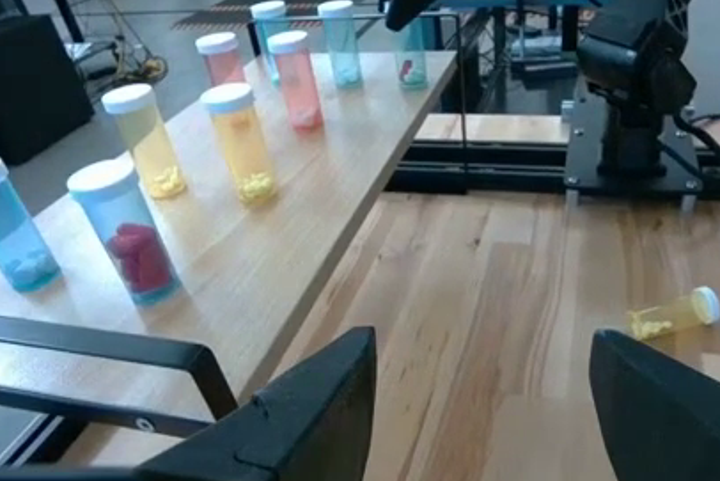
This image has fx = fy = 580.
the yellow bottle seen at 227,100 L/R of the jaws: left
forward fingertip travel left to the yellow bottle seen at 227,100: 20 cm
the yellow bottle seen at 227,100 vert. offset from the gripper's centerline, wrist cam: up: 3 cm
